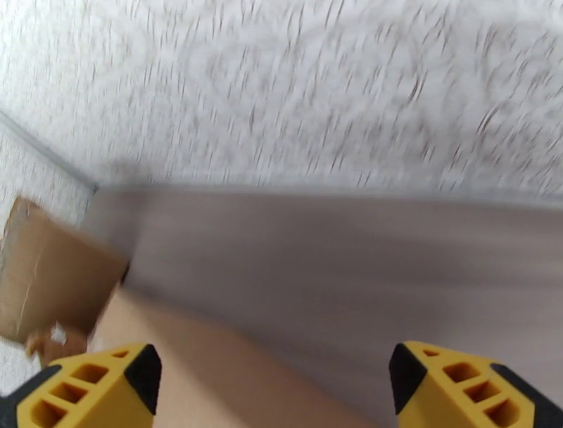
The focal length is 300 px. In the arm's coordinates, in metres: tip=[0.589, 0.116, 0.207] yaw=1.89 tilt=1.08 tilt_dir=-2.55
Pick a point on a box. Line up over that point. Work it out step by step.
Box: pixel (59, 275)
Spot straight below the gripper: (373, 362)
Error right in the image ≈ -0.418 m
Error up in the image ≈ 0.100 m
Image right, in the arm's axes = (cos(yaw), sin(yaw)) = (cos(1.89), sin(1.89)) = (-0.314, 0.949)
Image up, in the arm's axes = (-sin(yaw), cos(yaw)) = (-0.949, -0.314)
Move = error right × image right + error up × image up = -0.418 × (-0.314, 0.949) + 0.100 × (-0.949, -0.314) = (0.036, -0.428) m
New position = tip + move = (0.589, 0.116) + (0.036, -0.428) = (0.625, -0.312) m
Distance to move = √(0.036² + (-0.428)²) = 0.430 m
Lined up before the move (within 0.02 m)? 0.430 ≥ 0.02, so no
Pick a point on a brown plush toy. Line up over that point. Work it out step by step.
Brown plush toy: pixel (55, 342)
Spot straight below the gripper: (373, 362)
Error right in the image ≈ -0.368 m
Error up in the image ≈ -0.007 m, ignoring height (the point only appears above the landing spot because of the viewpoint)
Image right, in the arm's axes = (cos(yaw), sin(yaw)) = (cos(1.89), sin(1.89)) = (-0.314, 0.949)
Image up, in the arm's axes = (-sin(yaw), cos(yaw)) = (-0.949, -0.314)
Move = error right × image right + error up × image up = -0.368 × (-0.314, 0.949) + (-0.007) × (-0.949, -0.314) = (0.122, -0.347) m
New position = tip + move = (0.589, 0.116) + (0.122, -0.347) = (0.711, -0.231) m
Distance to move = √(0.122² + (-0.347)²) = 0.368 m
Lined up before the move (within 0.02 m)? 0.368 ≥ 0.02, so no
